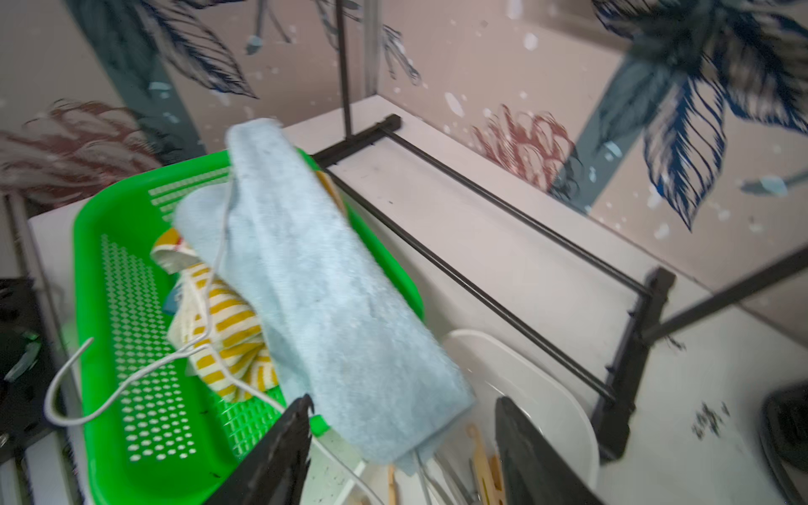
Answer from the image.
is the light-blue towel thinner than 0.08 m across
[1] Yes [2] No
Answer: 2
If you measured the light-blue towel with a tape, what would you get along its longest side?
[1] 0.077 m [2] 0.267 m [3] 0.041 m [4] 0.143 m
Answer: 2
